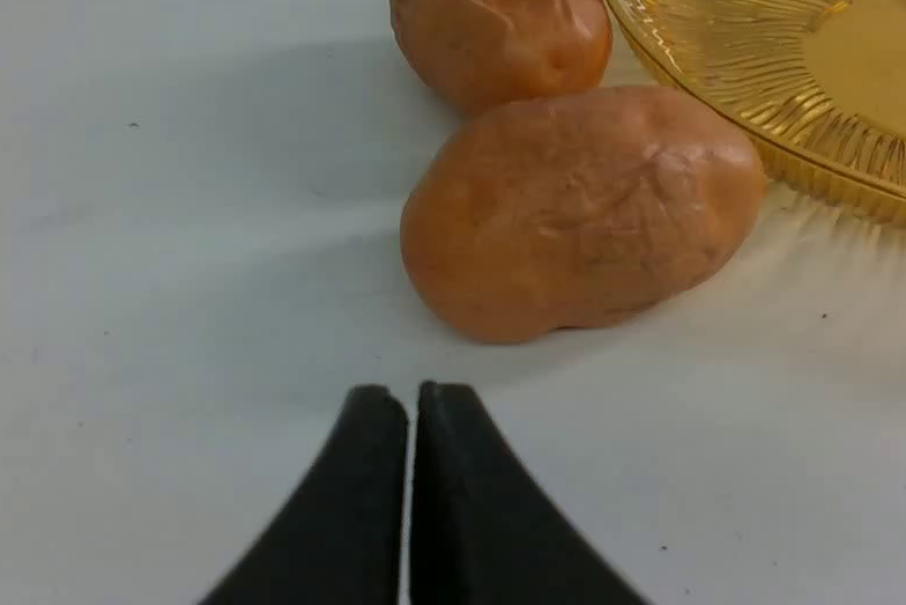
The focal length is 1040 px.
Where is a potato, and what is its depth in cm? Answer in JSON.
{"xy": [584, 201], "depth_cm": 25.6}
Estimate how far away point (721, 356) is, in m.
0.286
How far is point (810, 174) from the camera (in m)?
0.295
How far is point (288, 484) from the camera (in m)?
0.264
